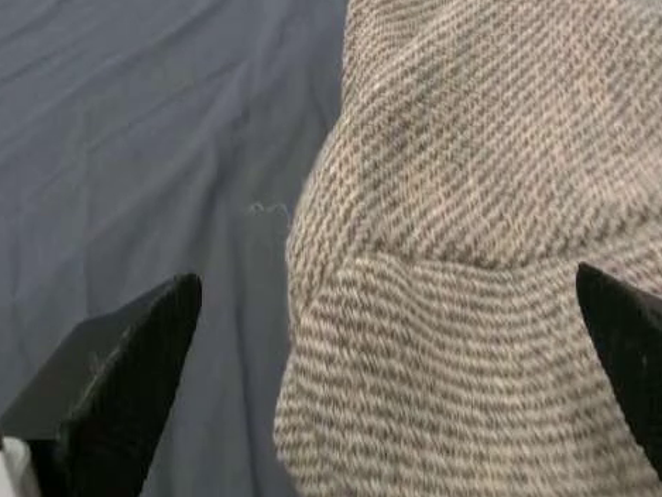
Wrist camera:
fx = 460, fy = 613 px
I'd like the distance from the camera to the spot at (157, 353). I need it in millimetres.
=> 103 millimetres
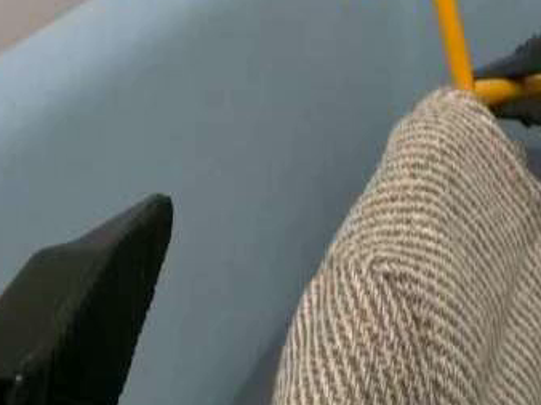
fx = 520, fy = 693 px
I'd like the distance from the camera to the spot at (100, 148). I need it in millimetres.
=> 526 millimetres
